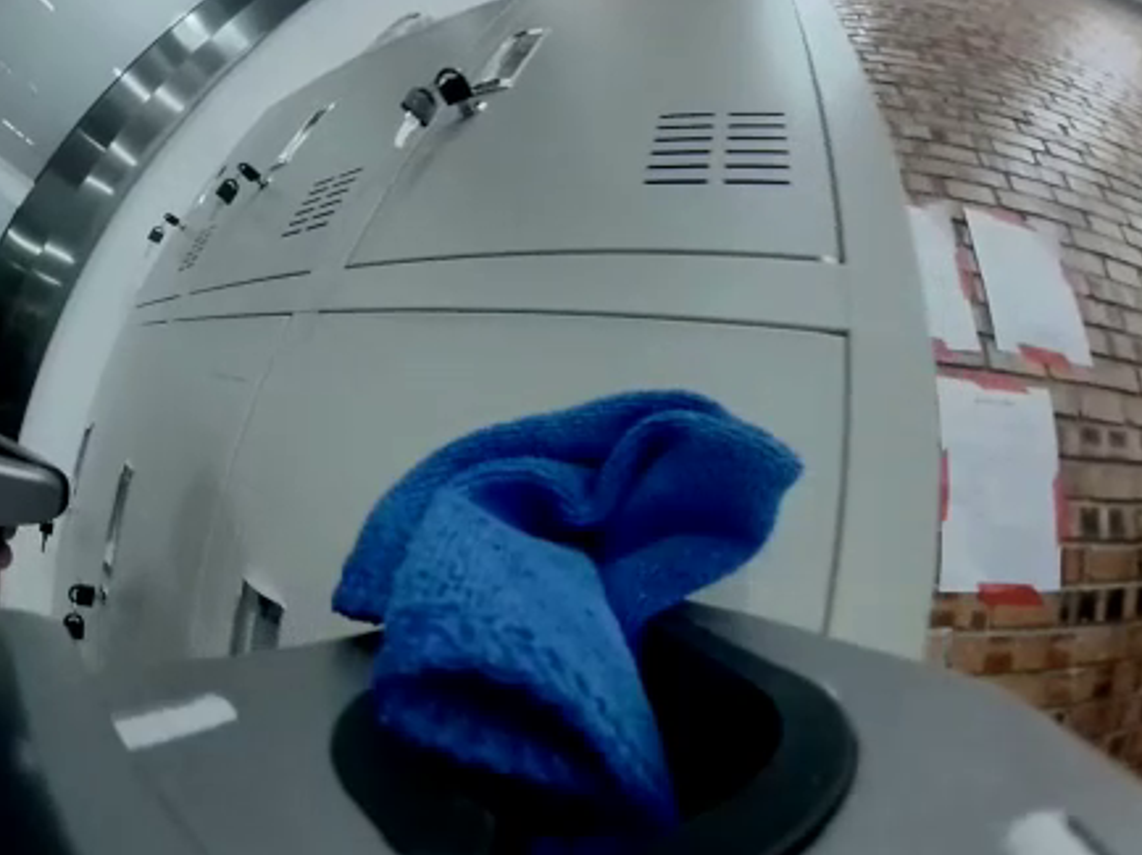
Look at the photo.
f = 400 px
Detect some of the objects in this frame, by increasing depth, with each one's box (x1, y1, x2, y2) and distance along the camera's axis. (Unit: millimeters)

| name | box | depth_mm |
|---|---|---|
| grey metal locker | [195, 313, 845, 655] | 165 |
| grey metal locker | [139, 3, 510, 308] | 281 |
| white paper sheet | [910, 203, 981, 353] | 513 |

